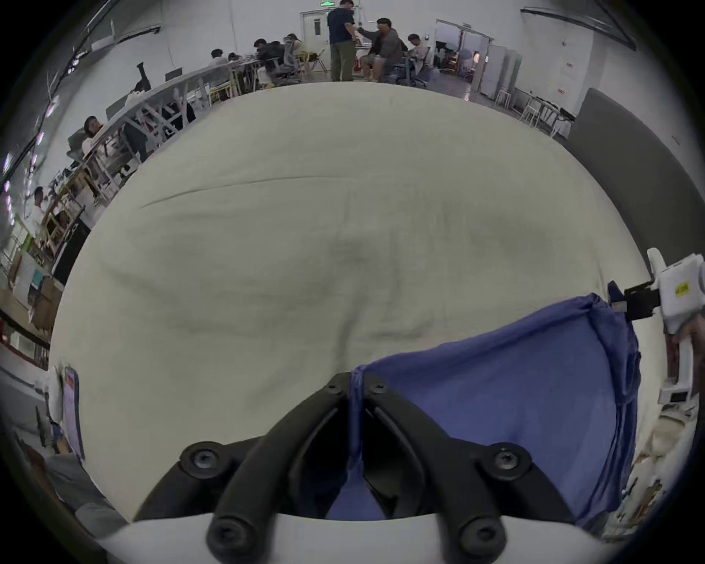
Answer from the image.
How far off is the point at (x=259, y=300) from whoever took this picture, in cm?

17.9 cm

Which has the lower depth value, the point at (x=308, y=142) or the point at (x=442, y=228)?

the point at (x=442, y=228)

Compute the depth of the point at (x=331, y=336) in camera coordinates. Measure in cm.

16.6 cm

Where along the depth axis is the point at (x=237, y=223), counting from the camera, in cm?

22.6 cm

